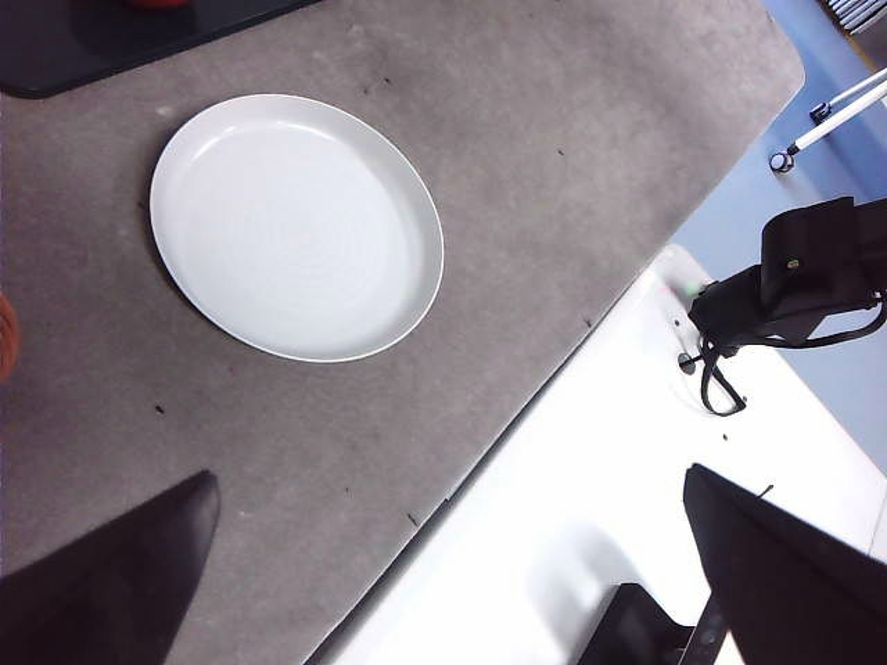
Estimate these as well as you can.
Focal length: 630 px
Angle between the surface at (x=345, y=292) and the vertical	90°
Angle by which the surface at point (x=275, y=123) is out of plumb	63°
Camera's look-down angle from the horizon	56°
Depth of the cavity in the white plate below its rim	12mm
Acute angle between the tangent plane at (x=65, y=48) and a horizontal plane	1°
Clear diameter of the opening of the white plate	172mm
